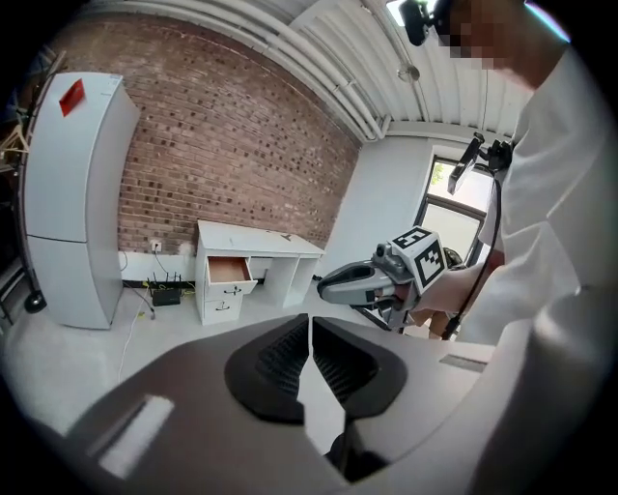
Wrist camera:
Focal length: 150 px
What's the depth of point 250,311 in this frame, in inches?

Somewhere near 53.9 in.

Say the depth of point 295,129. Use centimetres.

Roughly 144.3 cm.

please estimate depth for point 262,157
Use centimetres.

It's about 135.5 cm away.

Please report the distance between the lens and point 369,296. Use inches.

Approximately 7.8 in.

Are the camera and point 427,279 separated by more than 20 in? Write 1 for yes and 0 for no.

0

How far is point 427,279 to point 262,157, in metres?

They're about 1.670 m apart.

